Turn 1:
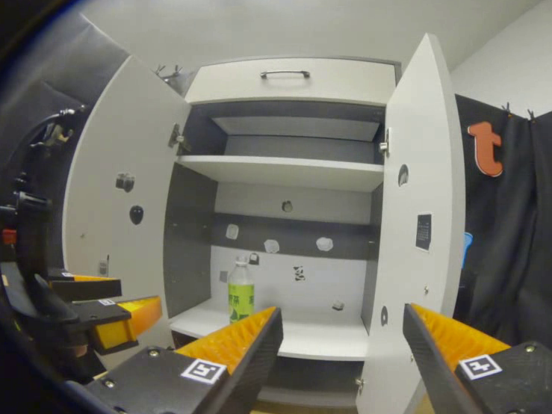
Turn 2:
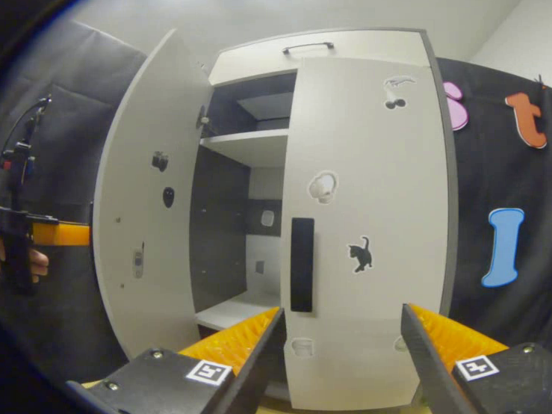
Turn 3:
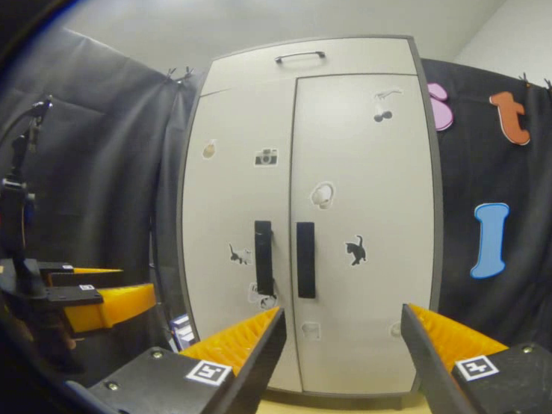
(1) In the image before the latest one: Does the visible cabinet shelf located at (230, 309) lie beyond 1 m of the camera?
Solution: No
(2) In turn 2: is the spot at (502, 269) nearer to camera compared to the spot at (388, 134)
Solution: No
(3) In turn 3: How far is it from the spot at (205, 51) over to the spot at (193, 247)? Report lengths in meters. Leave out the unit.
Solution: 2.239
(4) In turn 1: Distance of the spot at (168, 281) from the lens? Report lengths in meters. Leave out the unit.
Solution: 0.523
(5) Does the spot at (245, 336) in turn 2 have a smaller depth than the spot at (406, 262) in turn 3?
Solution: Yes
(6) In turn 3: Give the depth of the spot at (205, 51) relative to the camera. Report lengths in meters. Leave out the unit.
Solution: 1.765
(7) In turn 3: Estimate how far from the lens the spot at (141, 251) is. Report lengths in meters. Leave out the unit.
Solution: 0.942
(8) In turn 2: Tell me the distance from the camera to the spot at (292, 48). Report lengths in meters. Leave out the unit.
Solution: 0.438
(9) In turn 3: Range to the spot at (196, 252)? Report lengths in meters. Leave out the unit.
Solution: 0.491
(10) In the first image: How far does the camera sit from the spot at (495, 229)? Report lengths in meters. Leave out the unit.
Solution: 0.635
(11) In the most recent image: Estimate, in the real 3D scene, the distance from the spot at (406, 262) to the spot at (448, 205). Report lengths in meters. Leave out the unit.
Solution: 0.451
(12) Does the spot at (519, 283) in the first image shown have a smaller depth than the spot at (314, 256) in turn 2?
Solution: No
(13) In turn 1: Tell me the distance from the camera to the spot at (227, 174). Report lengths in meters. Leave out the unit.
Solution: 0.639
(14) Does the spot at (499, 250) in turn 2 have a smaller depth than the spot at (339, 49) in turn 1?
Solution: Yes
